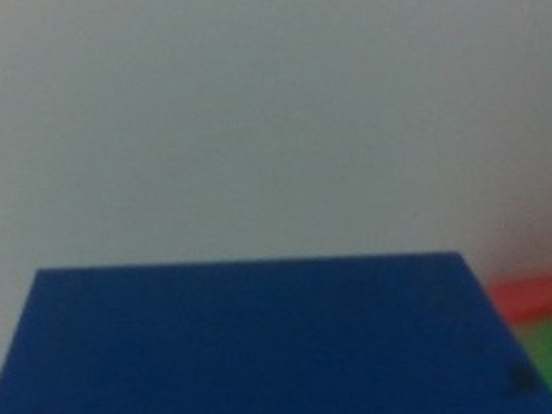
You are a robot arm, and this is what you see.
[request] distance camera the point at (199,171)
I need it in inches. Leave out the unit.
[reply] 11.5
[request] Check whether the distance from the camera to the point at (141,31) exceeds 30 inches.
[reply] no
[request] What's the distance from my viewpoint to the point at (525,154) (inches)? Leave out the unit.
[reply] 11.9
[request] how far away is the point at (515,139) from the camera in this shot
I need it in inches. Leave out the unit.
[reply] 11.9
